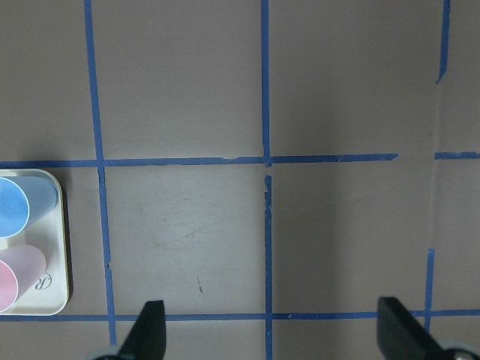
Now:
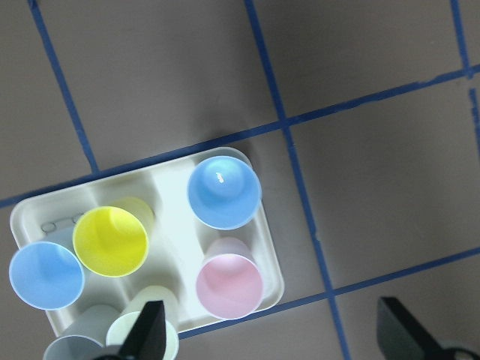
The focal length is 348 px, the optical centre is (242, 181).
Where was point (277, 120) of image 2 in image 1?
[94, 159]
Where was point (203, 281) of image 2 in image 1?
out of view
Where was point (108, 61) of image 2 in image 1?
out of view
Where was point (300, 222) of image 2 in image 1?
[98, 249]
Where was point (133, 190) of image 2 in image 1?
out of view
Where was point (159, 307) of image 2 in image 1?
on the gripper
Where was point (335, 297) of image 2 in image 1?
[115, 322]
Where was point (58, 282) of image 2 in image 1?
out of view
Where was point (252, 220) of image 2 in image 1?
[54, 236]
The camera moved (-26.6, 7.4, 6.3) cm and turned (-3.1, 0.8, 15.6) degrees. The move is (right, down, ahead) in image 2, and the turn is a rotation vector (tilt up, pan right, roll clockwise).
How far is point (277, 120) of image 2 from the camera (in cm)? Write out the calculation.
In image 1: (94, 159)
Lens distortion: small
Corrected for the turn = (94, 159) rotated by (3.1, -0.8, -15.6) degrees = (85, 182)
Parallax in x = 85 - 277 = -192 px
Pixels from centre = 85 - 242 = -157 px
Depth = (focal length × move right - pixels from centre × move ahead) / parallax = (348 × (-26.6) - (-157) × 6.3) / (-192) = (-9256.8 - (-989.1)) / (-192) = -8267.7 / (-192) = 43.1 cm
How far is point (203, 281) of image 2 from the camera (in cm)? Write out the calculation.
In image 1: out of view, so can't triangulate
Estimated depth ≈ 37.6 cm
